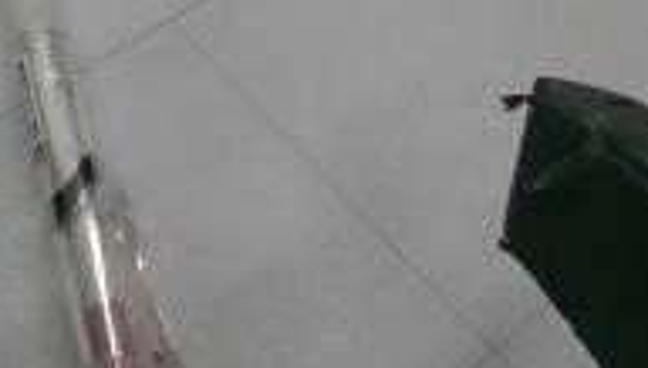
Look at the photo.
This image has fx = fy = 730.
For this image, determine the depth of point column 146, row 281.
0.124 meters
Would you say the pen near column 86, row 275 is behind point column 585, row 234, depth-wise, from the camera's view?
yes
how far away is point column 75, row 265 from the camera in this shot
0.119 meters
What is the depth value of point column 173, row 126?
0.141 meters
How far from the camera would you say point column 413, row 204 is?
0.143 meters
Please tell me the depth of point column 318, row 140 as seen from the camera.
0.146 meters
